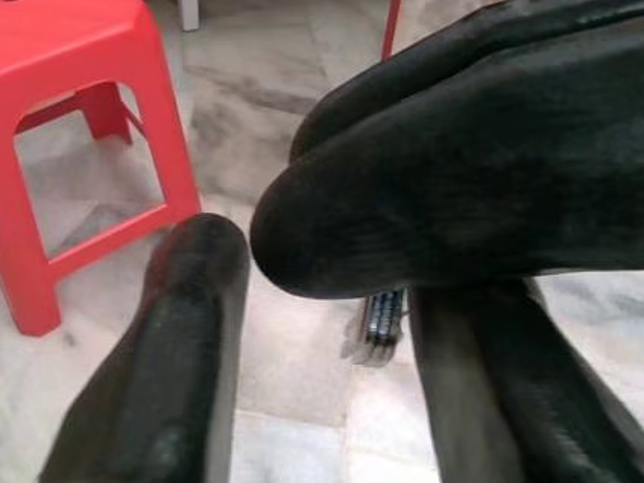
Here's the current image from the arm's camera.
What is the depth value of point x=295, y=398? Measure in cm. 93.9 centimeters
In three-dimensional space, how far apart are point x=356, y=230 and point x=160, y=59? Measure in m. 0.772 meters
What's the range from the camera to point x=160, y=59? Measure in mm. 779 millimeters
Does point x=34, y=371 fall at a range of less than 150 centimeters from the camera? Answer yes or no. yes
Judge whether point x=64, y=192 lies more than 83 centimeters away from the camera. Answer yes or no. yes
